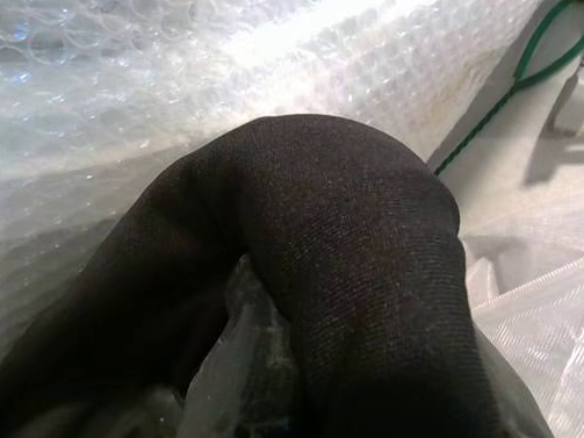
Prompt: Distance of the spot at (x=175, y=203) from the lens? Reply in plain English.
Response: The range from the camera to the spot at (x=175, y=203) is 99 millimeters.

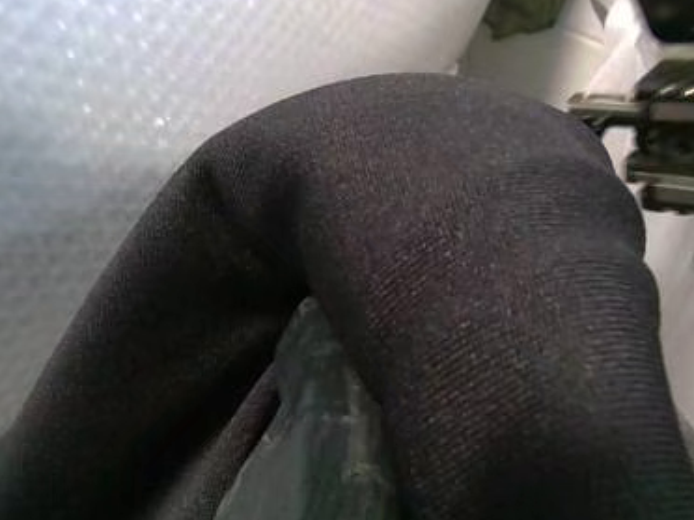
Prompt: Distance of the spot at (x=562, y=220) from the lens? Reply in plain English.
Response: The range from the camera to the spot at (x=562, y=220) is 66 millimeters.

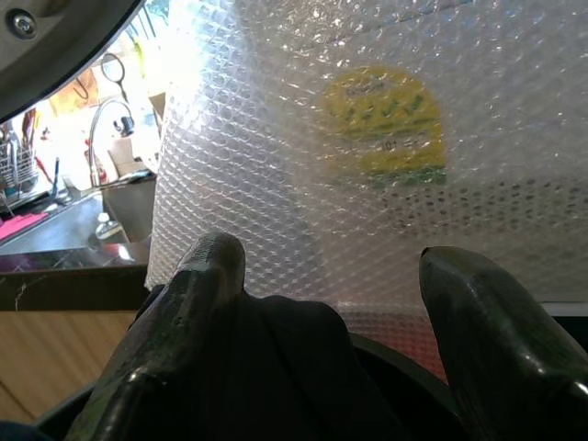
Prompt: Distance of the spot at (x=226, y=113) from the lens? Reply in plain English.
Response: The range from the camera to the spot at (x=226, y=113) is 240 millimeters.

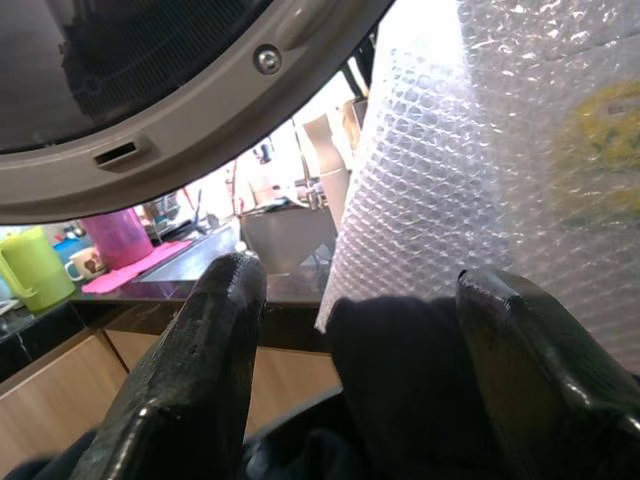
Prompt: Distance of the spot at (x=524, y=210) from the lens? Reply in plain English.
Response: The range from the camera to the spot at (x=524, y=210) is 200 millimeters.

